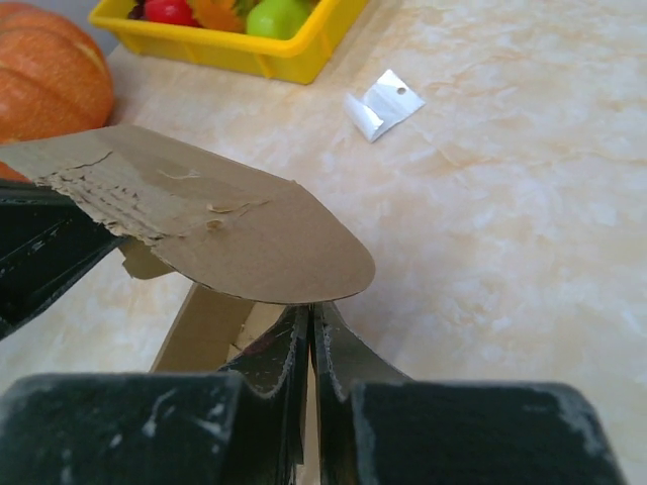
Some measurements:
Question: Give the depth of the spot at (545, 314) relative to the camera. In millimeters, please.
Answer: about 265 millimeters

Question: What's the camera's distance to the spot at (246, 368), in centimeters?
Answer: about 7.9 centimeters

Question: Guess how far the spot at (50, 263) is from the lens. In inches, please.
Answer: about 7.3 inches

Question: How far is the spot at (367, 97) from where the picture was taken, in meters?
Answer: about 0.386 meters

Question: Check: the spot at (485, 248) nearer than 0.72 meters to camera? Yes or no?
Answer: yes

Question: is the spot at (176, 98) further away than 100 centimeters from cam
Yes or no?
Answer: no

